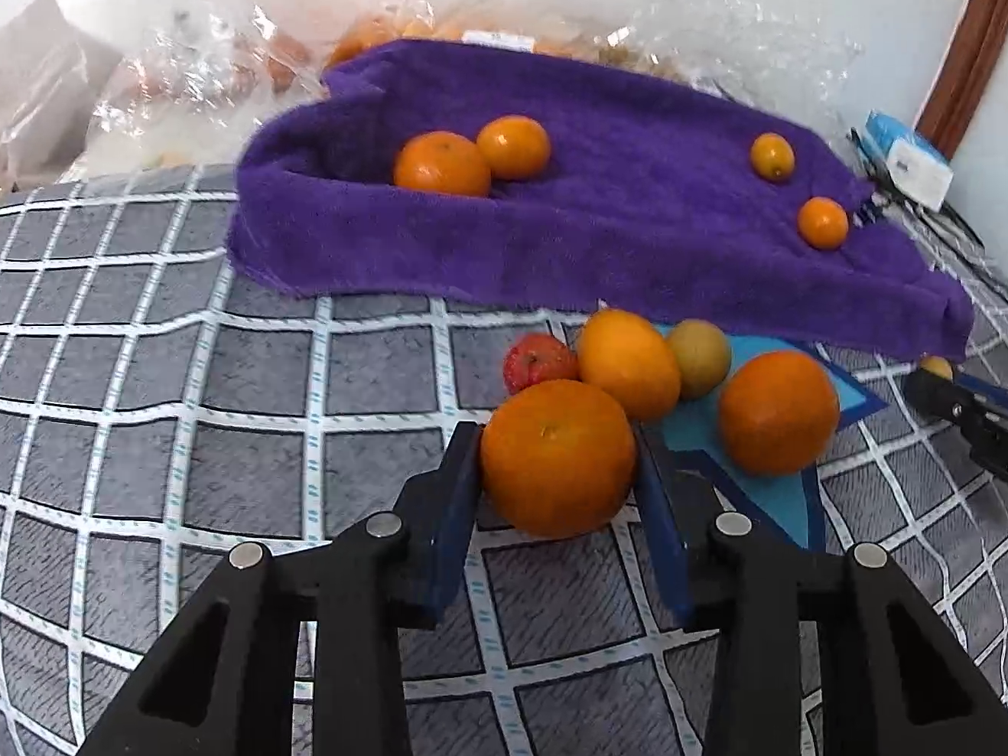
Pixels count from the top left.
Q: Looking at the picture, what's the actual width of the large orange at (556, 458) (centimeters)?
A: around 3.6 cm
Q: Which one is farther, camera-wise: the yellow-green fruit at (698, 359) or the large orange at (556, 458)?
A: the yellow-green fruit
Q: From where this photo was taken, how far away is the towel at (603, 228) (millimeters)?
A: around 158 mm
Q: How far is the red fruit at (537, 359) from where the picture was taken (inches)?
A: around 5.5 in
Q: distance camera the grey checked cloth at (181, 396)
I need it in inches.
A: around 4.5 in
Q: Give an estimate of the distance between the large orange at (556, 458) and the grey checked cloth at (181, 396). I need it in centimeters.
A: around 12.3 cm
